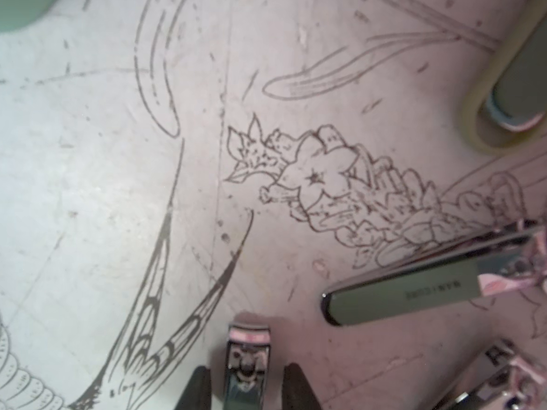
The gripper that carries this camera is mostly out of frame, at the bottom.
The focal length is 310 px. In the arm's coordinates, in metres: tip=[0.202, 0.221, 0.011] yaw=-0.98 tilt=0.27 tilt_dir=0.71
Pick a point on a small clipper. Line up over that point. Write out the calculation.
Small clipper: pixel (248, 338)
Going straight down, the gripper lands at: (248, 384)
Gap right in the image: about 0.000 m
Gap up in the image: about 0.014 m
Image right, in the arm's axes = (cos(yaw), sin(yaw)) = (cos(-0.98), sin(-0.98)) = (0.557, -0.830)
Image up, in the arm's axes = (-sin(yaw), cos(yaw)) = (0.830, 0.557)
Move = gap right * image right + gap up * image up = 0.000 * (0.557, -0.830) + 0.014 * (0.830, 0.557) = (0.012, 0.008) m
Goal = tip + move = (0.202, 0.221) + (0.012, 0.008) = (0.214, 0.229) m
Length of the move = sqrt(0.012^2 + 0.008^2) = 0.014 m
Lined up before the move (within 0.02 m)? 0.014 < 0.02, so yes
